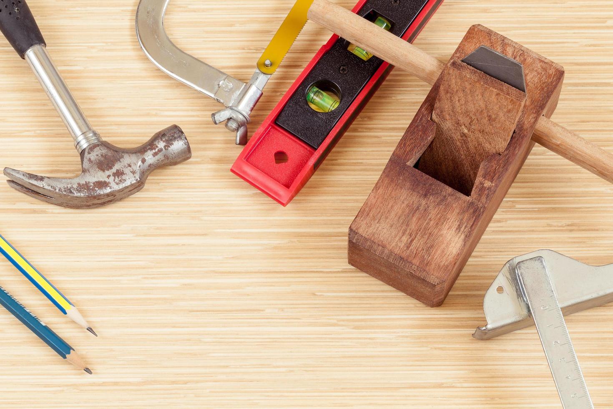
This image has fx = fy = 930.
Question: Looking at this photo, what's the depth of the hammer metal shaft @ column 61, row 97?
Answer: 63.7cm

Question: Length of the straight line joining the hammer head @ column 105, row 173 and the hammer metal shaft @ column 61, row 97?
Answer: 6.4cm

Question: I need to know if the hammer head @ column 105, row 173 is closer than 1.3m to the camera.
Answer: yes

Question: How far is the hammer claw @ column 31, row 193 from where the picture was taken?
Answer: 62.5cm

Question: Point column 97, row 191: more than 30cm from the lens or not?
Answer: yes

